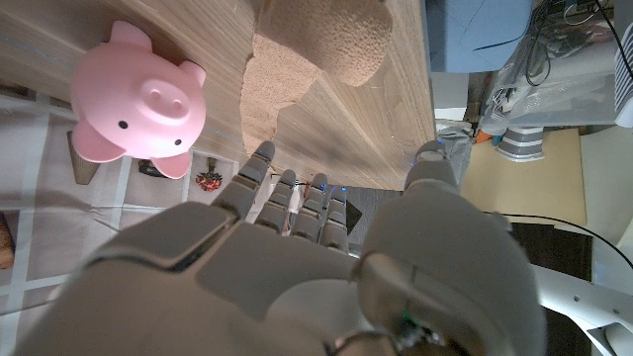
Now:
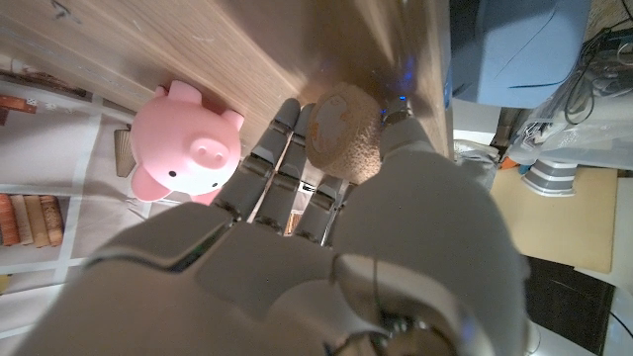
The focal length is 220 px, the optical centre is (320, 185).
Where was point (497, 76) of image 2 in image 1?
[461, 40]
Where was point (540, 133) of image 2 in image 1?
[507, 100]
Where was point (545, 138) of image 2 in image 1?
[512, 106]
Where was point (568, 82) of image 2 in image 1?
[524, 48]
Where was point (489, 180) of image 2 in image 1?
[466, 154]
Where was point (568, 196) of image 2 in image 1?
[539, 159]
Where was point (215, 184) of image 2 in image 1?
[178, 141]
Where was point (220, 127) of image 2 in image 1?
[176, 73]
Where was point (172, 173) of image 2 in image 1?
[123, 124]
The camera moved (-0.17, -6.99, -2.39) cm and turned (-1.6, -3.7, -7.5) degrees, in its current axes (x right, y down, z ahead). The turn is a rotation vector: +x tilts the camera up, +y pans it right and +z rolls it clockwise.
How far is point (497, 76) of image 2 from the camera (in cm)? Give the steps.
In image 1: (461, 40)
Lens distortion: small, but non-square pixels can throw off triangulation
Depth ≈ 67.7 cm
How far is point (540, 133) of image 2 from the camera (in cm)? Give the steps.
In image 1: (507, 100)
Lens distortion: small, but non-square pixels can throw off triangulation
Depth ≈ 117.7 cm
